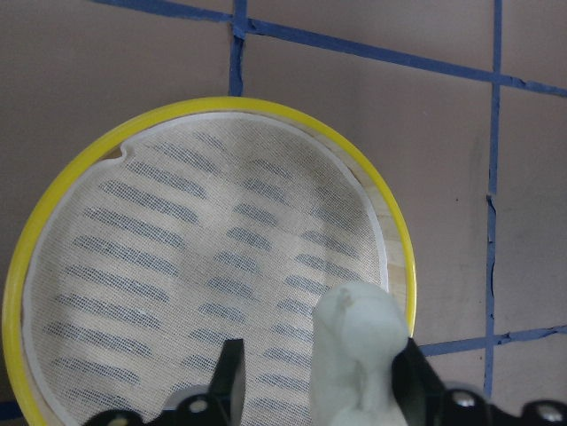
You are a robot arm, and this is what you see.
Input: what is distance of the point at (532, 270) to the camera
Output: 39.4 cm.
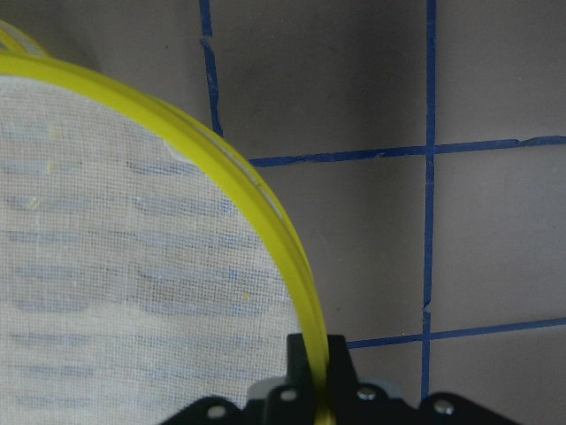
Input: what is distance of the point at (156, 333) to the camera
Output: 17.4 cm.
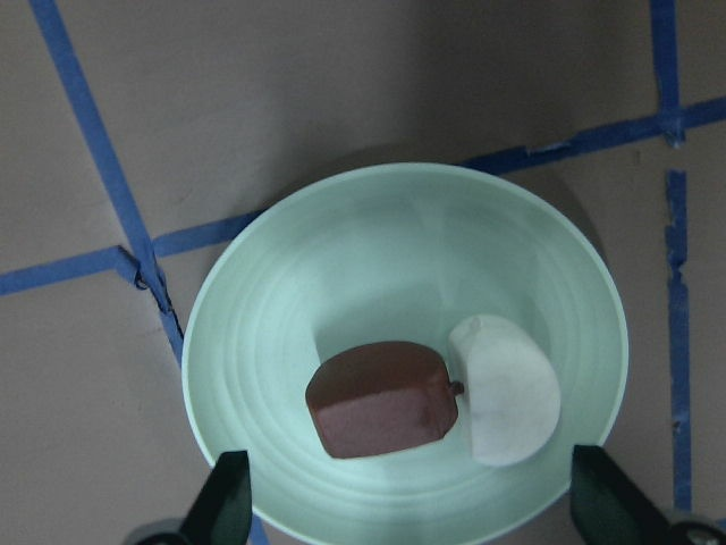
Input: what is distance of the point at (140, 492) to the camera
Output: 28.4 cm.
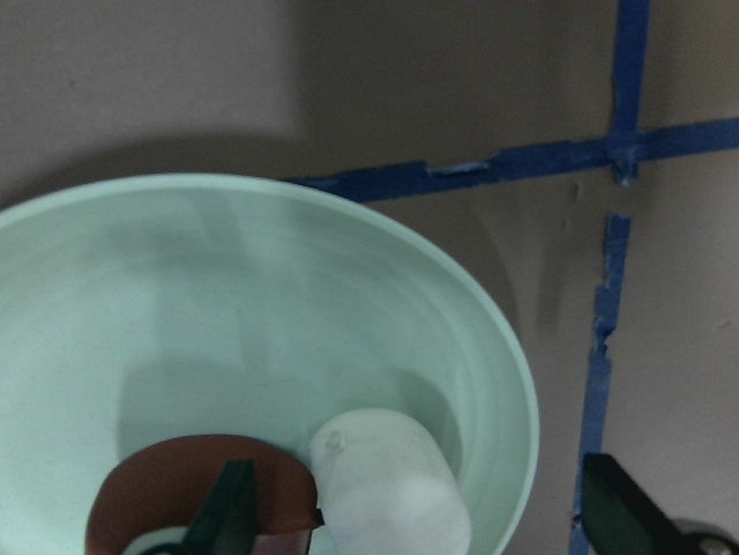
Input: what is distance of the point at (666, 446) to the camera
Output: 22.3 cm.
